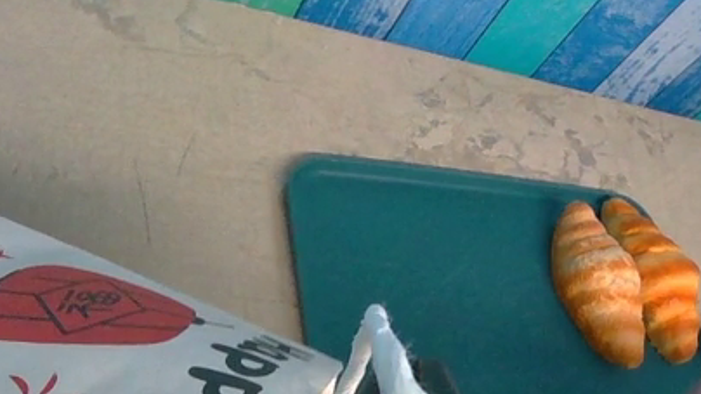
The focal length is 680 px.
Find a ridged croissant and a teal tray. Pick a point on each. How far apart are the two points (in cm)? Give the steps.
Ridged croissant: at (596, 275), depth ≈ 52.7 cm
Teal tray: at (445, 247), depth ≈ 52.0 cm
Difference in the image plane ≈ 12.0 cm
Depth difference = 52.7 - 52.0 = 0.7 cm
Total distance = sqrt(difference in the image plane^2 + depth difference^2) = sqrt(12.0^2 + 0.7^2) = 12.0 cm
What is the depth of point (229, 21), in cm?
55.2
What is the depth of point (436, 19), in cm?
66.4
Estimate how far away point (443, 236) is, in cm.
52.7
